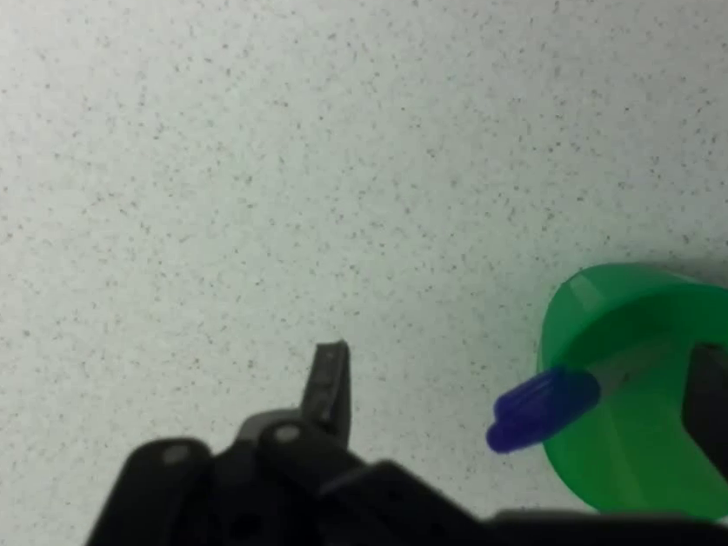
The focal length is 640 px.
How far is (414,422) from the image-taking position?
278 millimetres

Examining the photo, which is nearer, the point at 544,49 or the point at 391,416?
the point at 544,49

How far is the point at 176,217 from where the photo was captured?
0.883 feet

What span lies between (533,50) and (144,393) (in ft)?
0.718

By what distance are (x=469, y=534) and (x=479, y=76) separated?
7.61 inches

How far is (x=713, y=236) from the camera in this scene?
0.796 ft

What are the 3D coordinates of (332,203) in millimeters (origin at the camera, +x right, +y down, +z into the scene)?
(-12, -28, 259)

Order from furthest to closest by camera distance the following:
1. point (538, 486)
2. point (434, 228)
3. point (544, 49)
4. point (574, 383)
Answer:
point (538, 486) → point (434, 228) → point (544, 49) → point (574, 383)

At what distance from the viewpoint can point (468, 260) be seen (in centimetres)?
25.7

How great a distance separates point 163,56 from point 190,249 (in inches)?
3.02

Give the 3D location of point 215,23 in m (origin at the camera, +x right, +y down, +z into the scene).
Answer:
(-0.056, -0.095, 0.249)

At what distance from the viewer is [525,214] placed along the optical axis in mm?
250

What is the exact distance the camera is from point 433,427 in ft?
0.910

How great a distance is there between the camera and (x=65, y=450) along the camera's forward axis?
30.4 centimetres

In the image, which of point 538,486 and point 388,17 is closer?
point 388,17

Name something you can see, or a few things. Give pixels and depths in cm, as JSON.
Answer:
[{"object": "blue-purple cap", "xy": [544, 408], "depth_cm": 15.8}]

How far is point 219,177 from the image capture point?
0.862ft

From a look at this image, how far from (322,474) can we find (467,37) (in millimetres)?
186
